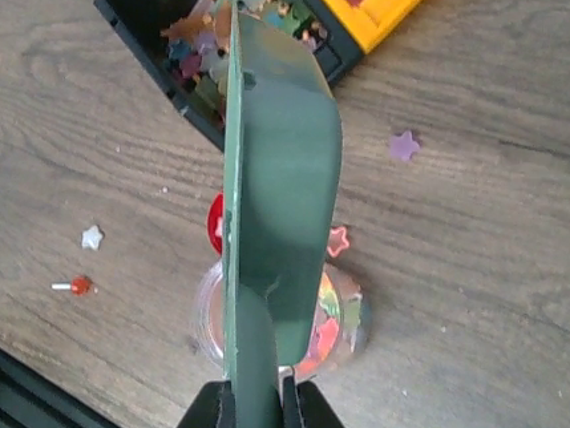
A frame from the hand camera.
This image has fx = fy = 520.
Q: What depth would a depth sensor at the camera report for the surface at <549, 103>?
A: 34.8 cm
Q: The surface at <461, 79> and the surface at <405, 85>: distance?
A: 3.8 cm
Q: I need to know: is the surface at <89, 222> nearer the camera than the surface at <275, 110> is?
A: no
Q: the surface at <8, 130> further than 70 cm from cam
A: no
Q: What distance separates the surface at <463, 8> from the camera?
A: 38.1 cm
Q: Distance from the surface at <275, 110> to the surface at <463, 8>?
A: 32.9 cm
